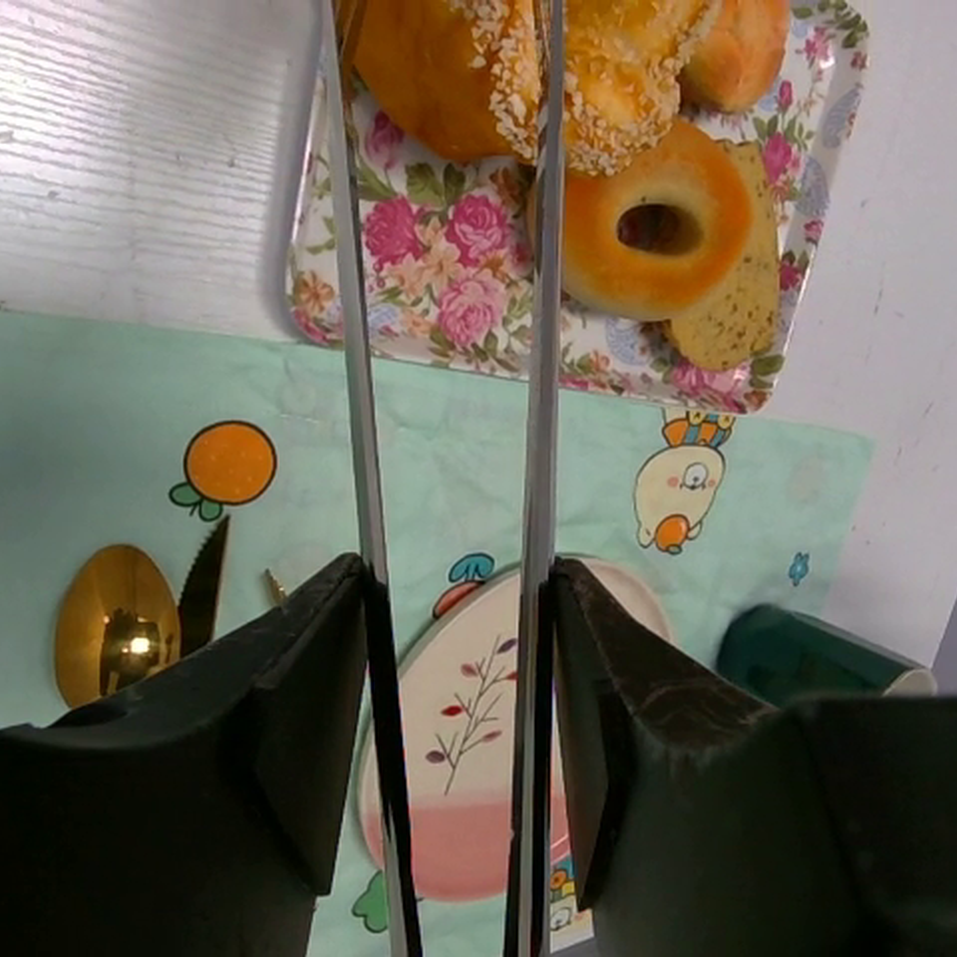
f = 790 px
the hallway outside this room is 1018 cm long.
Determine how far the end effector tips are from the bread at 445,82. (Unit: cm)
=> approx 17.1 cm
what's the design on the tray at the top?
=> it has a floral print with pink roses, smaller orange flowers and green leaves on a white background.
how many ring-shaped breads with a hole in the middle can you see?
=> just one
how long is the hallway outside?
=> 1018 cm
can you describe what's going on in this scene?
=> a gripper with two long thin metal prongs is pointing over a table set with food and tableware. there's a tray of baked goods at the top, and below it a mint green cloth with cartoon prints holds an oval plate and some gold cutlery. a dark green cup lies on its side at the right.
